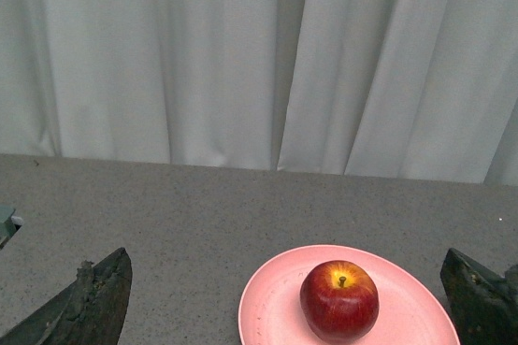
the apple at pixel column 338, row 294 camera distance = 14.1 inches
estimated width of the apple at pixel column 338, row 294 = 3.0 inches
